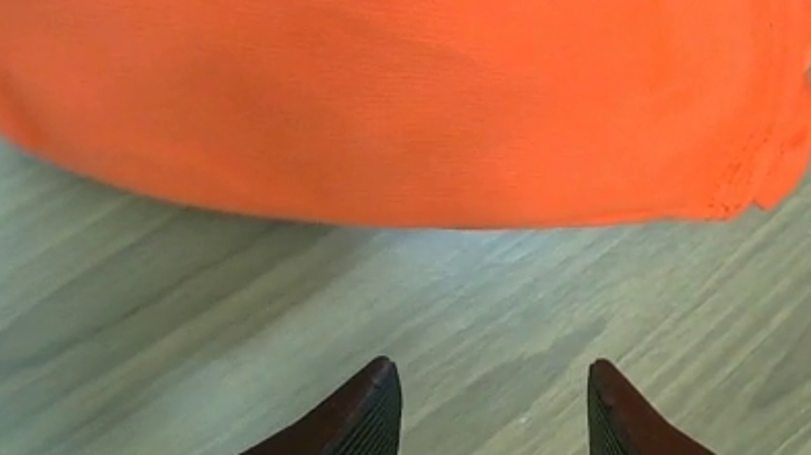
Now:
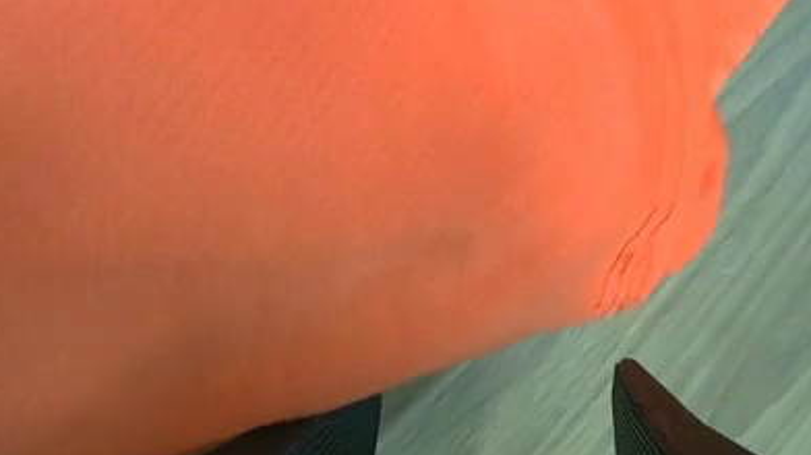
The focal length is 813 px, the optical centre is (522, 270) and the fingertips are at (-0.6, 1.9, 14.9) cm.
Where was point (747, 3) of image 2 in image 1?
out of view
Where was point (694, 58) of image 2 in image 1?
[795, 31]
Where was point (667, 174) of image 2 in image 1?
[767, 109]
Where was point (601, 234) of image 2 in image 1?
[718, 144]
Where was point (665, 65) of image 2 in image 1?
[772, 28]
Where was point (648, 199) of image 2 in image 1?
[753, 119]
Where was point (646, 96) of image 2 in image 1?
[757, 45]
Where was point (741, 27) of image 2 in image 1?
out of view
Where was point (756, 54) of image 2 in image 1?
out of view
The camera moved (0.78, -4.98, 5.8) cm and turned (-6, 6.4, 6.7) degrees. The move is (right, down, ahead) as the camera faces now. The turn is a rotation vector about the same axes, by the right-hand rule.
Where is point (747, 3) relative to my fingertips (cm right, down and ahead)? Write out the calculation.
Same point in image 1: out of view, so can't triangulate
Depth ~ 14.6 cm
Right of the camera = (x - centre x) * depth / focal length = (747 - 522) * 14.6 / 813 = 4.0 cm
Down from the camera = (y - centre y) * depth / focal length = (3 - 270) * 14.6 / 813 = -4.8 cm
From the fingertips = (right, down, depth) - fingertips = (4.0, -4.8, 14.6) - (-0.6, 1.9, 14.9) = (4.6, -6.7, -0.3) cm
Between the fingers? no
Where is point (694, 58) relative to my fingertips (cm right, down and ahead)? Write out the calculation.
Same point in image 1: (795, 31)
Lens distortion: small
With the camera's turn undone = (795, 31) rotated by (6, -6.4, -6.7) degrees = (671, -82)
Disparity in y = -82 - 58 = -140 px
Pixels from centre = -82 - 270 = -352 px
Depth = (focal length * move down - pixels from centre * move ahead) / disparity = (813 * (-4.98) - (-352) * 5.8) / (-140) = (-4048.74 - (-2041.6)) / (-140) = -2007.14 / (-140) = 14.3 cm
Right of the camera = (x - centre x) * depth / focal length = (694 - 522) * 14.3 / 813 = 3.0 cm
Down from the camera = (y - centre y) * depth / focal length = (58 - 270) * 14.3 / 813 = -3.7 cm
From the fingertips = (right, down, depth) - fingertips = (3.0, -3.7, 14.3) - (-0.6, 1.9, 14.9) = (3.6, -5.6, -0.6) cm
Between the fingers? no
